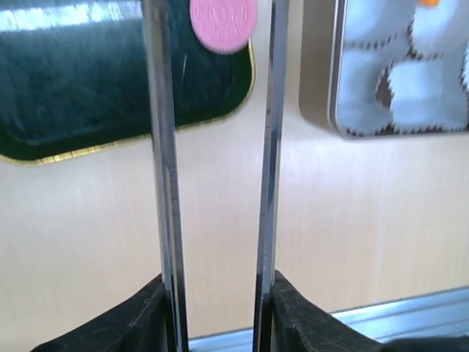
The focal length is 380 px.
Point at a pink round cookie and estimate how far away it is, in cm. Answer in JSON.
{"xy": [222, 20], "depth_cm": 22.4}
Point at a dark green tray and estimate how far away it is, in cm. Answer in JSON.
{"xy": [45, 73], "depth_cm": 24.0}
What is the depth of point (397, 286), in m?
0.384
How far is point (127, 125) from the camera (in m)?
0.262
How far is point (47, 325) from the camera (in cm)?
32.0
